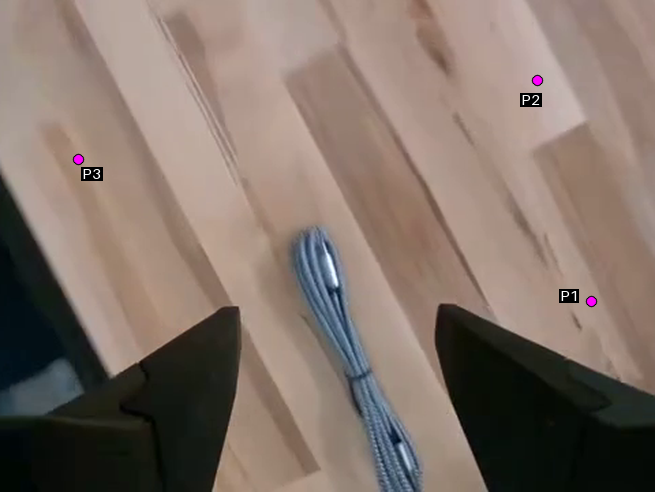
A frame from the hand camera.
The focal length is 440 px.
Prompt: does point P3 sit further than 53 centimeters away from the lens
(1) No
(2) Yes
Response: (1) No

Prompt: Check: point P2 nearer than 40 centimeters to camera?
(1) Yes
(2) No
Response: (1) Yes

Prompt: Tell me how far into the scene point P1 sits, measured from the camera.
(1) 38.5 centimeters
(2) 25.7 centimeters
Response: (2) 25.7 centimeters

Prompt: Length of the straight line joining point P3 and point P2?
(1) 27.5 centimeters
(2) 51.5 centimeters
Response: (1) 27.5 centimeters

